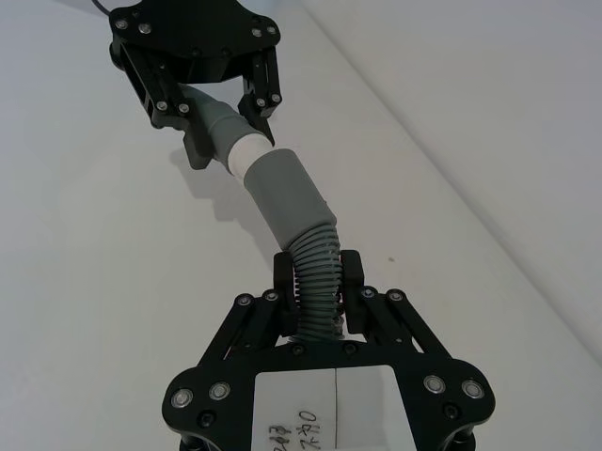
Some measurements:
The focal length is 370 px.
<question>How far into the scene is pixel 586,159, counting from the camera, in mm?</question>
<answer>318 mm</answer>
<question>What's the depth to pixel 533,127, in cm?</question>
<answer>35.0 cm</answer>
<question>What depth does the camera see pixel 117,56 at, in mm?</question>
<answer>182 mm</answer>
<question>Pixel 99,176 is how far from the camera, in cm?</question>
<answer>29.4 cm</answer>
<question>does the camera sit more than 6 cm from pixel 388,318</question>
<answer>yes</answer>
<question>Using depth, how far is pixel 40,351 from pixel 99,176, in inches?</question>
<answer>5.6 in</answer>
